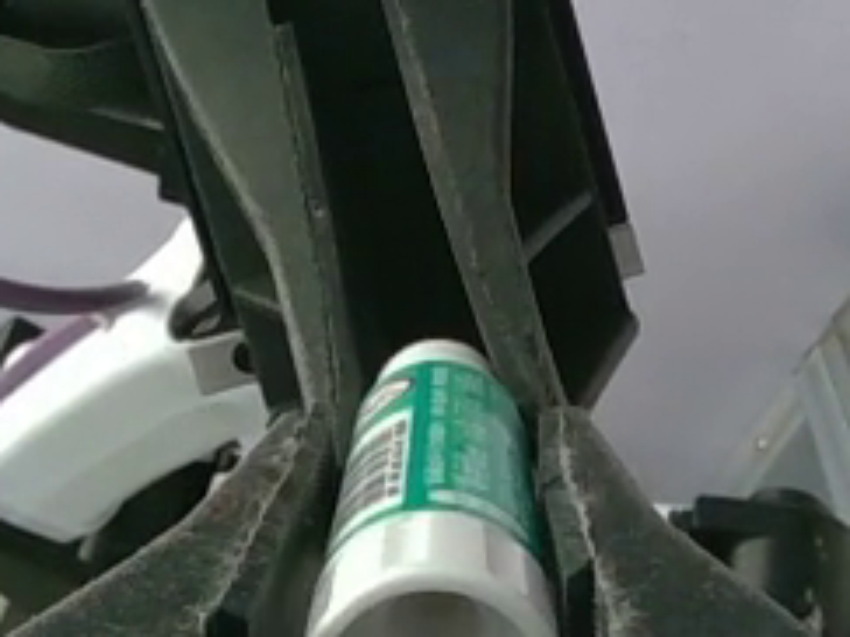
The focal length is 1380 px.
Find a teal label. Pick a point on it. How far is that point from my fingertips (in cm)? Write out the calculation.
Where the fingertips would meet: at (443, 435), depth ~ 14.9 cm
Teal label: at (435, 428), depth ~ 12.7 cm
Ahead = object depth - fingertip depth = 12.7 - 14.9 = -2.2 cm
Right of the fingertips ~ 0.0 cm
Down from the fingertips ~ -0.3 cm
Distance = sqrt(ahead**2 + right**2 + down**2) = sqrt((-2.2)**2 + 0.0**2 + (-0.3)**2) = 2.2 cm
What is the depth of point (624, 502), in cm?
11.1
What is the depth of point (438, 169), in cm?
18.2
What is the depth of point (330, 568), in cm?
11.0
